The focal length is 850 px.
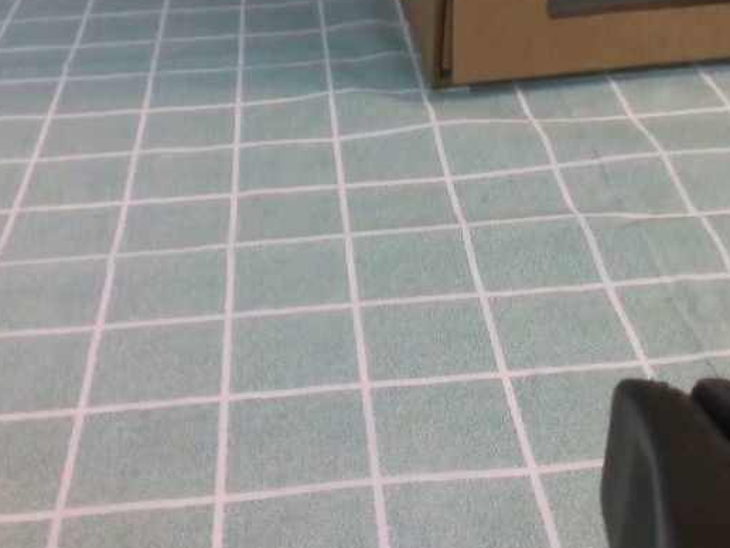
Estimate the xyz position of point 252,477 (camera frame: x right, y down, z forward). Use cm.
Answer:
(-3.4, 6.2, 26.0)

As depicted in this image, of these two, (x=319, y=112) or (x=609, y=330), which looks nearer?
(x=609, y=330)

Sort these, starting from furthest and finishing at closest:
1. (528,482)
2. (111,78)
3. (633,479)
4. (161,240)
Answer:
(111,78) → (161,240) → (528,482) → (633,479)

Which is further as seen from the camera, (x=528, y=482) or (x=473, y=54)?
(x=473, y=54)

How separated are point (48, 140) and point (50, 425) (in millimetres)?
179

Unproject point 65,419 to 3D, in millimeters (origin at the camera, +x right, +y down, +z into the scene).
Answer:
(-97, 47, 278)

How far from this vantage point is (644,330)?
0.304 meters

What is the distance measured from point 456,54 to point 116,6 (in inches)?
9.07

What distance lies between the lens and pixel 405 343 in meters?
0.302

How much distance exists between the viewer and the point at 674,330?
30.4cm

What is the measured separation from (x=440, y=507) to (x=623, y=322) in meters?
0.103

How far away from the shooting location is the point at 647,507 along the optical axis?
98 millimetres

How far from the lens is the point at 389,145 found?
1.305 ft

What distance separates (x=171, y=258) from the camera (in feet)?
1.114

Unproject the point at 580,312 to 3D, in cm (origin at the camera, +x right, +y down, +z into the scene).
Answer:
(7.8, 1.4, 31.2)

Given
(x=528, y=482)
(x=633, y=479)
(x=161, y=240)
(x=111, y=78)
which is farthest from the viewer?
(x=111, y=78)

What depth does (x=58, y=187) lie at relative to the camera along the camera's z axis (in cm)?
37.8

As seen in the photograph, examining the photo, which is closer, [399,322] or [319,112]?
[399,322]

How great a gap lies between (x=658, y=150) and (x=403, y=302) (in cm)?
15.2

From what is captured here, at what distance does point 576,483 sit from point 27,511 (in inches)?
6.37

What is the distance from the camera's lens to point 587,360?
294 mm

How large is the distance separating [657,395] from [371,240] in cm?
23.9

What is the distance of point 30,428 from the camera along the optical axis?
0.905 feet
